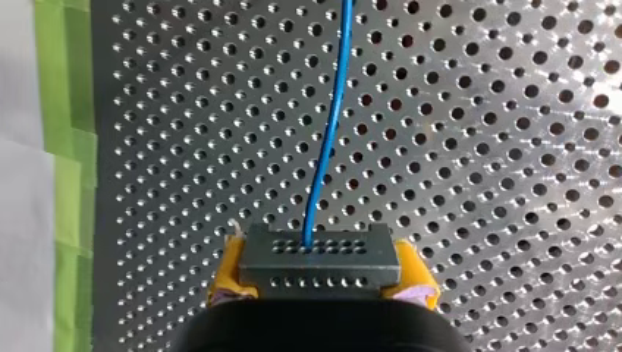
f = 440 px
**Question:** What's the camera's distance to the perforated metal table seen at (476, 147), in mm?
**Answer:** I'd estimate 292 millimetres.

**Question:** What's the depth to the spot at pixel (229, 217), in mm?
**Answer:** About 350 millimetres.

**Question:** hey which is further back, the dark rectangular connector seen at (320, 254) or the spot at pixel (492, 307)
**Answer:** Probably the spot at pixel (492, 307).

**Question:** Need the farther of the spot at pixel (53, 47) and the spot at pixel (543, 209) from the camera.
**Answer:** My answer is the spot at pixel (53, 47).

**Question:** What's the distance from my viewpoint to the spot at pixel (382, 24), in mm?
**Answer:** The depth is 284 millimetres.

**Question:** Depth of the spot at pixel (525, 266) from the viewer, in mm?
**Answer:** Depth: 305 millimetres.

